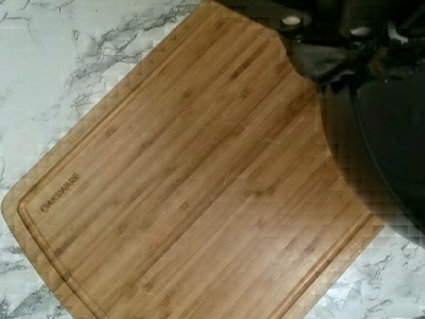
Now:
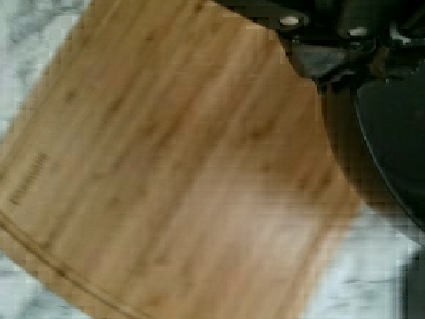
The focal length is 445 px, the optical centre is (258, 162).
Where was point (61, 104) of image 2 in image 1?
[101, 135]
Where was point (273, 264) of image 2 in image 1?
[247, 316]
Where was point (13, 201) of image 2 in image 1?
[41, 208]
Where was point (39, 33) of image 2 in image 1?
[100, 74]
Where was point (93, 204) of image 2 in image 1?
[105, 224]
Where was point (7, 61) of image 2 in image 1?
[69, 92]
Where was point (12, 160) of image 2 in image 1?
[50, 174]
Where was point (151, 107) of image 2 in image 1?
[173, 152]
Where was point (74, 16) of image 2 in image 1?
[132, 64]
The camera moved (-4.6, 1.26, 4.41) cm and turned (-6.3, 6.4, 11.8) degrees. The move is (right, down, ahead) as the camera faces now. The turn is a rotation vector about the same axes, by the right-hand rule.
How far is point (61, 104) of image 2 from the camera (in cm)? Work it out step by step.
Match in image 1: (101, 135)
Lens distortion: small
Corrected for the turn = (101, 135) rotated by (6.3, -6.4, -11.8) degrees = (34, 123)
Parallax in x = 34 - 61 = -27 px
Pixels from centre = 34 - 258 = -224 px
Depth = (focal length × move right - pixels from centre × move ahead) / parallax = (445 × (-4.6) - (-224) × 4.41) / (-27) = (-2047 - (-987.84)) / (-27) = -1059.16 / (-27) = 39.2 cm
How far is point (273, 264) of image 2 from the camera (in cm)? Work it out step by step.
Match in image 1: (247, 316)
Lens distortion: small
Corrected for the turn = (247, 316) rotated by (6.3, -6.4, -11.8) degrees = (224, 268)
Parallax in x = 224 - 273 = -49 px
Pixels from centre = 224 - 258 = -34 px
Depth = (focal length × move right - pixels from centre × move ahead) / parallax = (445 × (-4.6) - (-34) × 4.41) / (-49) = (-2047 - (-149.94)) / (-49) = -1897.06 / (-49) = 38.7 cm
